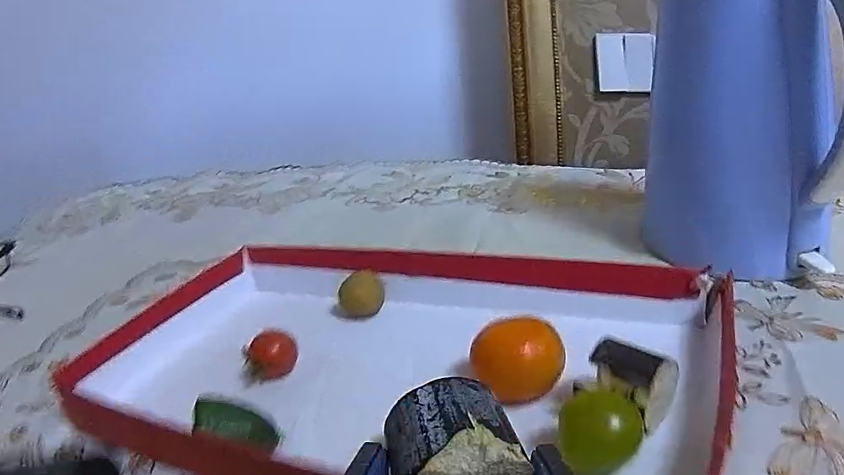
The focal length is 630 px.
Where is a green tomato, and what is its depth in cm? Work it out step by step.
Position in the image: (599, 424)
Endpoints: (558, 432), (642, 432)
Apparent span = 642 - 558 = 84 px
Real span ≈ 3.3 cm
Depth = focal length * real span / apparent span = 630 * 3.3 / 84 = 24.8 cm
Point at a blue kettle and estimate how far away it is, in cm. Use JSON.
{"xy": [753, 154], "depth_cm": 36.7}
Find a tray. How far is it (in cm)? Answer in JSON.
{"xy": [130, 391], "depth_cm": 32.6}
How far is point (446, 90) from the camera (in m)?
1.00
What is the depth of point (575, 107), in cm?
91.2
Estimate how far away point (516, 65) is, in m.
0.88
